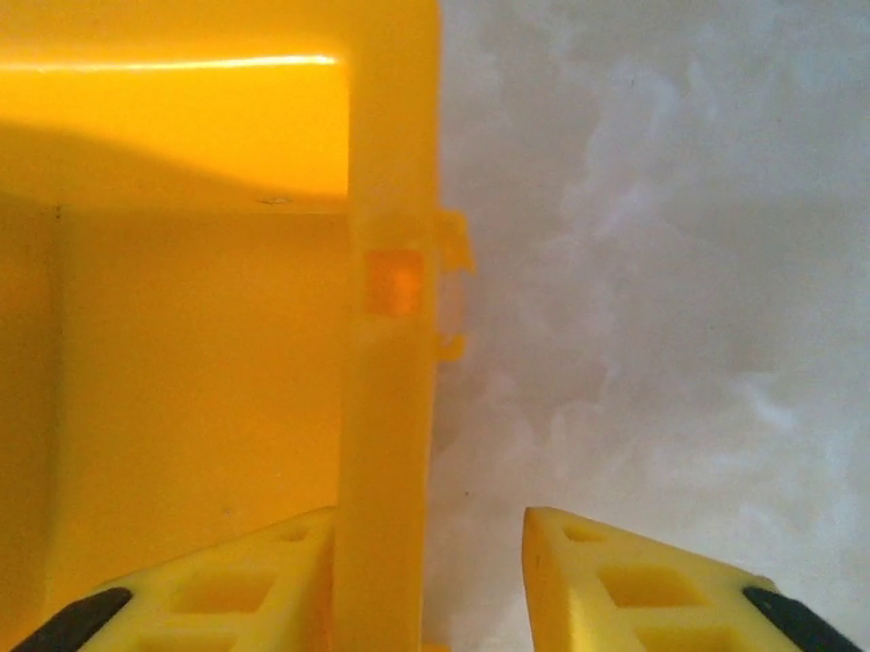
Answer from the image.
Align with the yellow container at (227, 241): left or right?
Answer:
left
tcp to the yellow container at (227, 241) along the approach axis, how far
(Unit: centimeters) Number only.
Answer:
6.7
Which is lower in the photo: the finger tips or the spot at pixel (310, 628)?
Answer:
the spot at pixel (310, 628)
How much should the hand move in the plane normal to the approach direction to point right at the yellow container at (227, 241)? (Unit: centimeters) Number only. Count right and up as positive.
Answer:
(-5.5, 3.3)
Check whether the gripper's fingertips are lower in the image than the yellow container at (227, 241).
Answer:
yes
